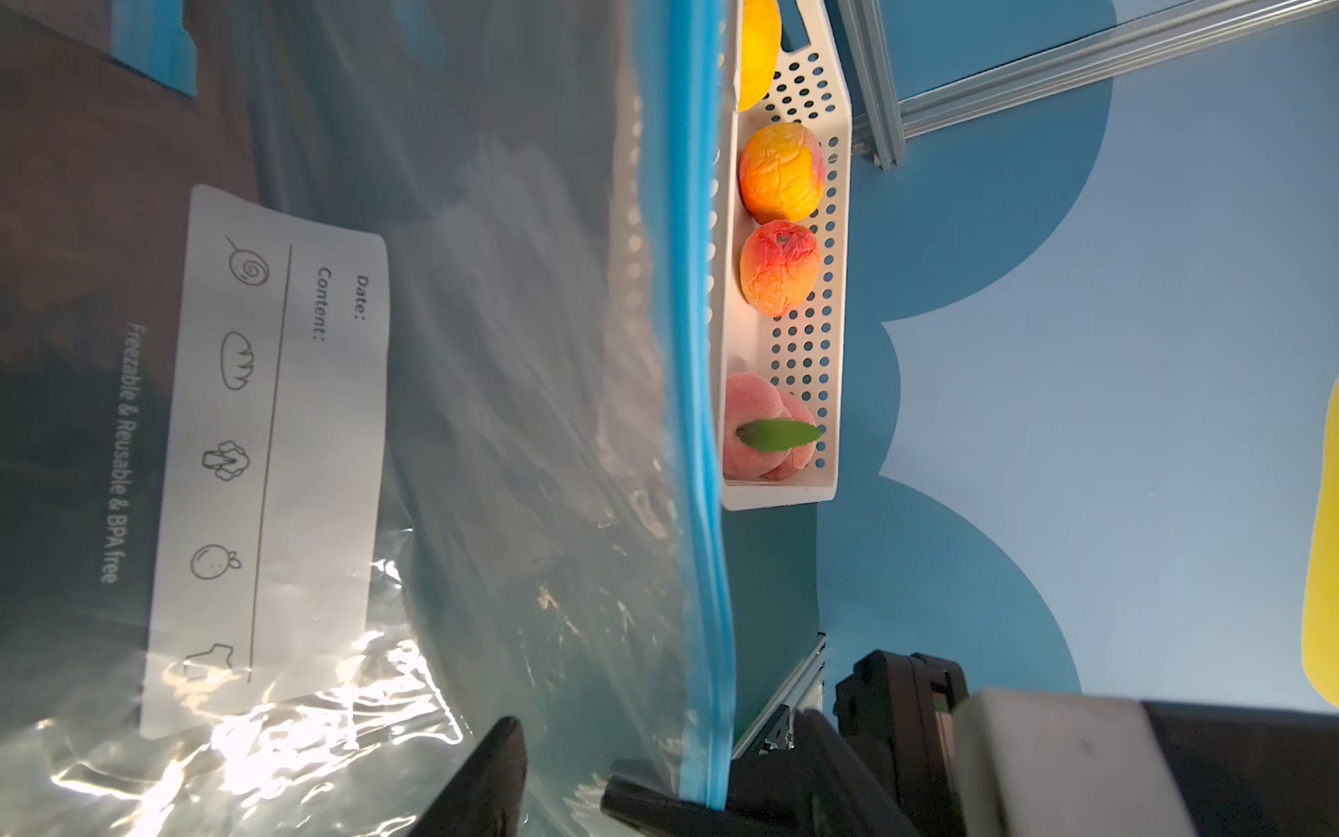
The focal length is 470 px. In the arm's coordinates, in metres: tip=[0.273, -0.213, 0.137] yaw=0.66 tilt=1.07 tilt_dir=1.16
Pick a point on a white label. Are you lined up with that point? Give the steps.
White label: pixel (272, 483)
Going straight down, the gripper lands at: (358, 607)
Offset right in the image ~ -0.024 m
Offset up in the image ~ 0.041 m
Image right, in the arm's axes = (cos(yaw), sin(yaw)) = (cos(0.66), sin(0.66)) = (0.790, 0.613)
Image up, in the arm's axes = (-sin(yaw), cos(yaw)) = (-0.613, 0.790)
Move = offset right * image right + offset up * image up = -0.024 * (0.790, 0.613) + 0.041 * (-0.613, 0.790) = (-0.044, 0.018) m
Goal = tip + move = (0.273, -0.213) + (-0.044, 0.018) = (0.229, -0.195) m
Distance to move = sqrt((-0.044)**2 + 0.018**2) = 0.048 m
Lined up (within 0.02 m)? 0.048 >= 0.02, so no
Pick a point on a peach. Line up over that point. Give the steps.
Peach: pixel (778, 257)
Going straight down, the gripper lands at: (358, 607)
Offset right in the image ~ 0.293 m
Offset up in the image ~ 0.189 m
Image right, in the arm's axes = (cos(yaw), sin(yaw)) = (cos(0.66), sin(0.66)) = (0.790, 0.613)
Image up, in the arm's axes = (-sin(yaw), cos(yaw)) = (-0.613, 0.790)
Move = offset right * image right + offset up * image up = 0.293 * (0.790, 0.613) + 0.189 * (-0.613, 0.790) = (0.116, 0.329) m
Goal = tip + move = (0.273, -0.213) + (0.116, 0.329) = (0.389, 0.116) m
Distance to move = sqrt(0.116**2 + 0.329**2) = 0.349 m
Already lined up (within 0.02 m)? 0.349 >= 0.02, so no
